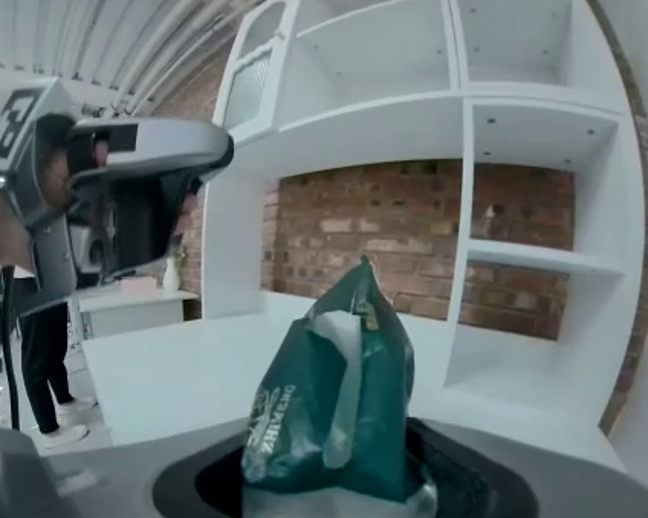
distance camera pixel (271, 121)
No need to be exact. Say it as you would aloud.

Fifty-four centimetres

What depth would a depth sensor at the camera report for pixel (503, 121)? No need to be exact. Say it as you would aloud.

Thirty-three centimetres

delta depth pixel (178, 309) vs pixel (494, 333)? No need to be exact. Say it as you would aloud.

Seventy-one centimetres

